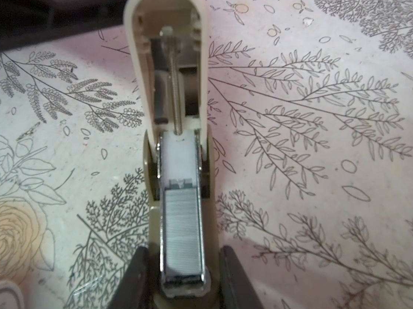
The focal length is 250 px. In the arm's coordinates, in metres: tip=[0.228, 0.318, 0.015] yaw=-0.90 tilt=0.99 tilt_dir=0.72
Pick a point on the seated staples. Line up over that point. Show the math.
Seated staples: at (183, 227)
Spot straight below the gripper: (183, 261)
Error right in the picture: about 0.001 m
Error up in the picture: about 0.011 m
Picture right, in the arm's axes = (cos(yaw), sin(yaw)) = (cos(-0.90), sin(-0.90)) = (0.622, -0.783)
Picture up, in the arm's axes = (-sin(yaw), cos(yaw)) = (0.783, 0.622)
Move = error right * picture right + error up * picture up = 0.001 * (0.622, -0.783) + 0.011 * (0.783, 0.622) = (0.009, 0.006) m
Target = tip + move = (0.228, 0.318) + (0.009, 0.006) = (0.237, 0.324) m
Distance to move = sqrt(0.009^2 + 0.006^2) = 0.011 m
Lined up already (within 0.02 m)? 0.011 < 0.02, so yes
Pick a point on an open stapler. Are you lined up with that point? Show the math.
Open stapler: at (172, 135)
Spot straight below the gripper: (183, 261)
Error right in the picture: about -0.003 m
Error up in the picture: about 0.042 m
Picture right, in the arm's axes = (cos(yaw), sin(yaw)) = (cos(-0.90), sin(-0.90)) = (0.622, -0.783)
Picture up, in the arm's axes = (-sin(yaw), cos(yaw)) = (0.783, 0.622)
Move = error right * picture right + error up * picture up = -0.003 * (0.622, -0.783) + 0.042 * (0.783, 0.622) = (0.031, 0.028) m
Target = tip + move = (0.228, 0.318) + (0.031, 0.028) = (0.259, 0.346) m
Distance to move = sqrt(0.031^2 + 0.028^2) = 0.042 m
Lined up (within 0.02 m)? 0.042 >= 0.02, so no
